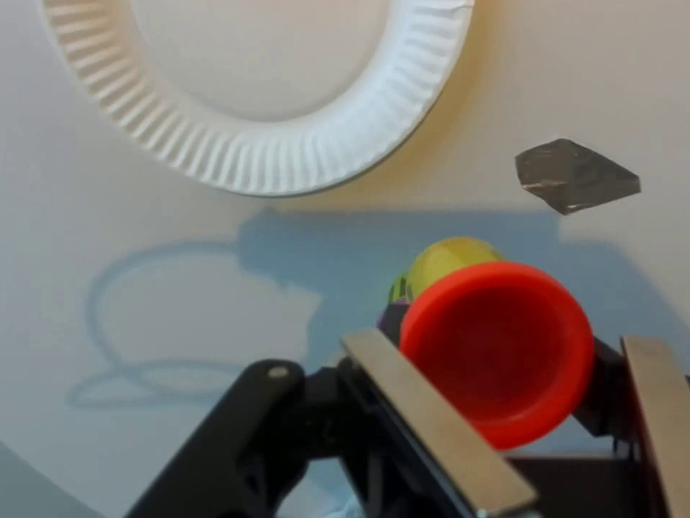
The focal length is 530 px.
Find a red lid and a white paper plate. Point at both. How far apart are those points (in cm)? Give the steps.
Red lid: pixel (497, 342), depth ≈ 13.6 cm
White paper plate: pixel (270, 92), depth ≈ 29.8 cm
Gap across the image ≈ 14.8 cm
Depth gap = 29.8 - 13.6 = 16.2 cm
Straight-line distance = √(gap across the image² + depth gap²) = √(14.8² + 16.2²) = 21.9 cm
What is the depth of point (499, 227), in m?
0.324
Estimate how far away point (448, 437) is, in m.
0.086
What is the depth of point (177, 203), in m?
0.334
